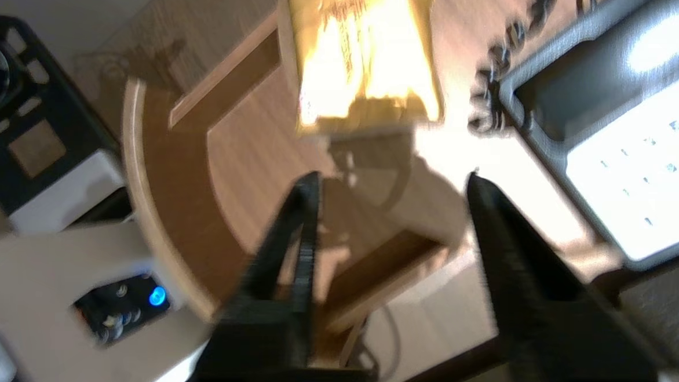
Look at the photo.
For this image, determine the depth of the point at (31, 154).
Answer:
472 mm
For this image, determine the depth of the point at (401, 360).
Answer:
869 mm
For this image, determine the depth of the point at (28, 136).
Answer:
473 mm
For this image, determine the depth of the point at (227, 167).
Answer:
440 mm
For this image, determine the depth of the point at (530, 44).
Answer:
249 mm
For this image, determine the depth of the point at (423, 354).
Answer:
855 mm
